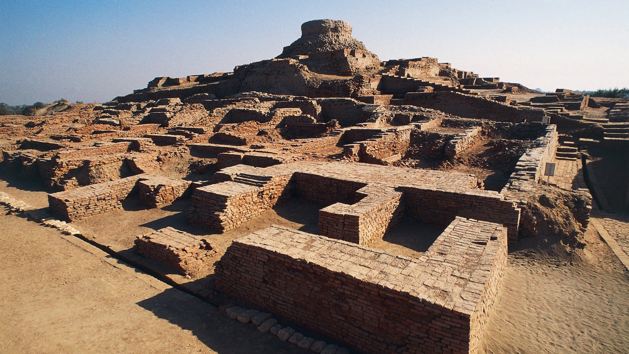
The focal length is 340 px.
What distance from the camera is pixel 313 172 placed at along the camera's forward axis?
7.70 m

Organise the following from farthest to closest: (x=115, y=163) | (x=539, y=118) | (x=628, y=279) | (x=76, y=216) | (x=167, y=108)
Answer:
(x=167, y=108)
(x=539, y=118)
(x=115, y=163)
(x=76, y=216)
(x=628, y=279)

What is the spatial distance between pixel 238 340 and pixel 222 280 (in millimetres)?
1097

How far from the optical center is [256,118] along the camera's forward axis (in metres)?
15.4

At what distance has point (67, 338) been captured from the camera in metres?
3.79

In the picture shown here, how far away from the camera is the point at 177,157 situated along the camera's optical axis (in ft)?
37.5

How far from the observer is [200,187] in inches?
300

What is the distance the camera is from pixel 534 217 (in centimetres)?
545

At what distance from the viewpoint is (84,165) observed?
9875mm

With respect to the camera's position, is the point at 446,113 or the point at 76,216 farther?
the point at 446,113

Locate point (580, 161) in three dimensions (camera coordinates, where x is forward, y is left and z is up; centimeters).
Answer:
(1205, -939, 56)

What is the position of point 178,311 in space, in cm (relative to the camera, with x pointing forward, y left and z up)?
(434, 173, -171)

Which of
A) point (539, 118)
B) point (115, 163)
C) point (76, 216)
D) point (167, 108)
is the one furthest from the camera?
point (167, 108)

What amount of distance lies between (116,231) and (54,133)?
37.4ft

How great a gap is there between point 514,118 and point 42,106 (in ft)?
174

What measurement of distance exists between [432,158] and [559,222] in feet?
18.5

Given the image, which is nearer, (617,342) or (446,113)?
(617,342)

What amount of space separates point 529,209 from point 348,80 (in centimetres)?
1401

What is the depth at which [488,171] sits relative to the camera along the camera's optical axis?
9422mm

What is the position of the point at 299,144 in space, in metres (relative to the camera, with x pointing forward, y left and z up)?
(10.98, 0.47, 1.03)

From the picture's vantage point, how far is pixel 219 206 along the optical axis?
21.4 feet

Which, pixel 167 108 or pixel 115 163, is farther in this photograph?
pixel 167 108

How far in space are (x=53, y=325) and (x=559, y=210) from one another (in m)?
7.40
